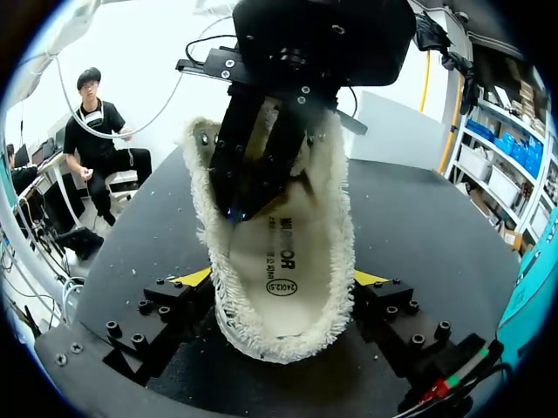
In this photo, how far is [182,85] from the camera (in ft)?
3.498

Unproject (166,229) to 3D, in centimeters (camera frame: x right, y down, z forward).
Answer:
(-10.9, 2.2, 15.2)

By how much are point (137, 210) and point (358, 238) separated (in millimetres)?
245

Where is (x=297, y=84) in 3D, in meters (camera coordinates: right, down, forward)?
(0.010, -0.069, 0.087)

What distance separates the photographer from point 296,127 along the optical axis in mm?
104

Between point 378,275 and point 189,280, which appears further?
point 378,275

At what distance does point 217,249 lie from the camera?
8.2cm

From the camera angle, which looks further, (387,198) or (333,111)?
(387,198)

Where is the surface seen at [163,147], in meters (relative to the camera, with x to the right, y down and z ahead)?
(-1.059, -0.538, 1.370)

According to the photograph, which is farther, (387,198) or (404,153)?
(404,153)

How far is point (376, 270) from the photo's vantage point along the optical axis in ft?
0.438

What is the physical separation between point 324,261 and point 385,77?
0.106 meters

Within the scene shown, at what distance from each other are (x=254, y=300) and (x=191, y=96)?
61.50 inches

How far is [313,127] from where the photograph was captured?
114mm

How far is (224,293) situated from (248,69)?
0.112m

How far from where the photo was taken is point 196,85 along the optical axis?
1092mm

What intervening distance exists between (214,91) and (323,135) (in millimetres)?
1445

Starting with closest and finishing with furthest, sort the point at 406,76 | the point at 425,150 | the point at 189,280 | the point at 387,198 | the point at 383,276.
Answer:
1. the point at 189,280
2. the point at 383,276
3. the point at 387,198
4. the point at 425,150
5. the point at 406,76

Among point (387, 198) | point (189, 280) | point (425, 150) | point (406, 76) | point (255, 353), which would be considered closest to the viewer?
point (255, 353)

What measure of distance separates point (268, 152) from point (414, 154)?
0.412 meters

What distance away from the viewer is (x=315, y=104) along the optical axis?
9.5 cm

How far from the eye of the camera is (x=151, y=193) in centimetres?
19.8

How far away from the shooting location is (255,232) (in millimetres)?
129
